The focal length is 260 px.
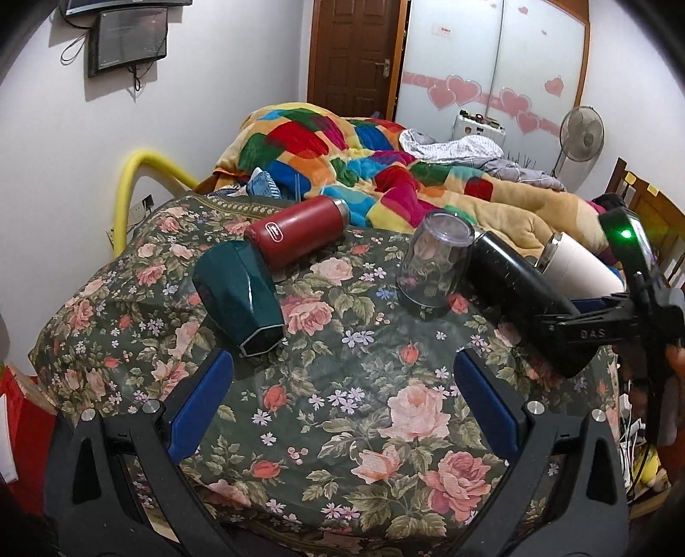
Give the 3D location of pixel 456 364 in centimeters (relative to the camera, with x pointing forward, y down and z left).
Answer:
(10.6, 4.0, -5.1)

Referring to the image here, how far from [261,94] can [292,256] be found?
2.062 metres

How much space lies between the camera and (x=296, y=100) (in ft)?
7.501

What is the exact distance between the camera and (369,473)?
0.153 metres

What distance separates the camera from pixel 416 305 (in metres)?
0.264

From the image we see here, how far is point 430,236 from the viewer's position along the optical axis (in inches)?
8.87

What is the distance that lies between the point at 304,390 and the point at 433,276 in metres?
0.156

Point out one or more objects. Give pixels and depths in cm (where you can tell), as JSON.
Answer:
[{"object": "red flask", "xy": [300, 234], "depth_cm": 27.5}, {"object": "green cup", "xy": [240, 296], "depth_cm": 19.2}, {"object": "black flask", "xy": [527, 300], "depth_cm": 21.8}, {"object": "clear glass cup", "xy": [435, 268]}, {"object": "white tumbler", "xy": [578, 270]}]

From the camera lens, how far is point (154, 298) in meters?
0.280

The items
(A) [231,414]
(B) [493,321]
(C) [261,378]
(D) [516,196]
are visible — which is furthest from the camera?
(D) [516,196]

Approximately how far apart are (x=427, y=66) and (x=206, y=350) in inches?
85.06

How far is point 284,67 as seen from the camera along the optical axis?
180.0 cm

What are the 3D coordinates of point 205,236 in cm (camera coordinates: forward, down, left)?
(44.3, -7.4, 25.8)

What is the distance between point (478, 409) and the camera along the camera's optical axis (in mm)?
82

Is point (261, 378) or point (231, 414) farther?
point (261, 378)

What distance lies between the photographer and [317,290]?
277mm

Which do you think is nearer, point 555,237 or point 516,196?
point 555,237

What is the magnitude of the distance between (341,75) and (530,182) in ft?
7.572
